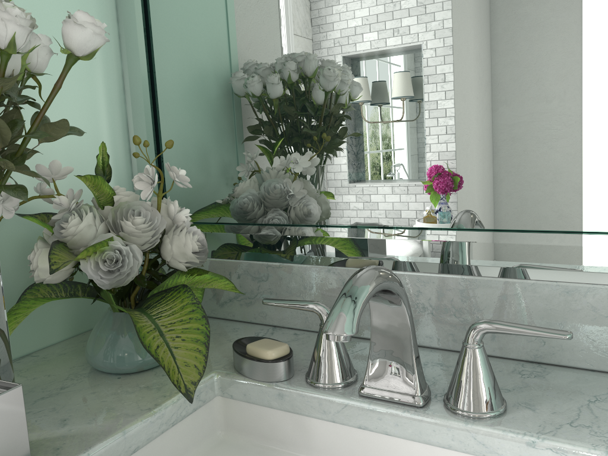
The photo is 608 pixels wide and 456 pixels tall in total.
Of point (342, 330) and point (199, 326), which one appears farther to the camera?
point (199, 326)

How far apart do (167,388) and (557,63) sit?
2.53 feet

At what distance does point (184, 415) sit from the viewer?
0.81m

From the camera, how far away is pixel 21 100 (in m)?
0.74

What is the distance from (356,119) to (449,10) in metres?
0.23

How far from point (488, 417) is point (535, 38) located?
55 centimetres

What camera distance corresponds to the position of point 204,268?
3.78 ft

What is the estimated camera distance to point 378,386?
2.46 feet

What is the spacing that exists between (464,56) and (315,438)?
637mm

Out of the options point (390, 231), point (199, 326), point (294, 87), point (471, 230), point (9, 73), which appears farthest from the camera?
point (294, 87)

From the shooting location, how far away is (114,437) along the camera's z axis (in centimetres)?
69

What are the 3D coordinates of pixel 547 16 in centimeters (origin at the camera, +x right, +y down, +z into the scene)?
(36, -28, 78)

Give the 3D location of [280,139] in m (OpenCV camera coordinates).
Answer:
(-0.05, -0.13, 1.03)

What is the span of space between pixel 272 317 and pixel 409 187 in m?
0.39

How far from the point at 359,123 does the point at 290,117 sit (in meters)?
0.14

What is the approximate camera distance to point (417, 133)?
0.89 metres

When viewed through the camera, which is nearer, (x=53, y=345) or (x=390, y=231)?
(x=390, y=231)

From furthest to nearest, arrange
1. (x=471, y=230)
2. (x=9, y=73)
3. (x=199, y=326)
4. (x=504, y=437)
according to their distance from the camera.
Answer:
(x=471, y=230) → (x=199, y=326) → (x=9, y=73) → (x=504, y=437)

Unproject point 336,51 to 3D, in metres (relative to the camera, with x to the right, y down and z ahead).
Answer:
(0.06, -0.28, 0.95)

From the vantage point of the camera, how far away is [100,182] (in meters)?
0.85

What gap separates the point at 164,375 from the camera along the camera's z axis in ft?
2.86

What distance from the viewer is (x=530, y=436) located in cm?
64

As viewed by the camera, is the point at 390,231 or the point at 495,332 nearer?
the point at 495,332
